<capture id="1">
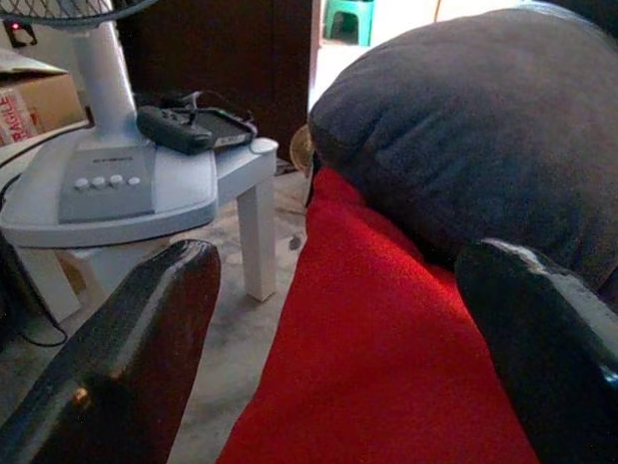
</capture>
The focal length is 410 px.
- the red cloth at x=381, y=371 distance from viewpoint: 9.0 inches
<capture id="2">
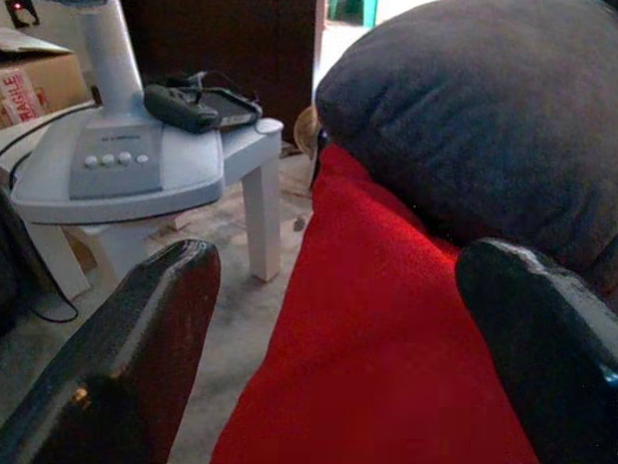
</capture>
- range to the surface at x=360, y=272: 10.3 inches
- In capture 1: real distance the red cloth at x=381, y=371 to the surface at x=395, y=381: 0.4 inches
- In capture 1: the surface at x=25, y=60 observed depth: 28.9 inches
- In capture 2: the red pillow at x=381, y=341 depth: 9.5 inches
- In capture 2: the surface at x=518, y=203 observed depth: 9.9 inches
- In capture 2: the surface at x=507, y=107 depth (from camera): 9.8 inches
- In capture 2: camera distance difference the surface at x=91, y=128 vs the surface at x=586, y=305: 18.0 inches
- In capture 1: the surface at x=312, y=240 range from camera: 12.1 inches
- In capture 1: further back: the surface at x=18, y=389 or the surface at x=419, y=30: the surface at x=18, y=389
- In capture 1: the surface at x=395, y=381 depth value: 8.8 inches
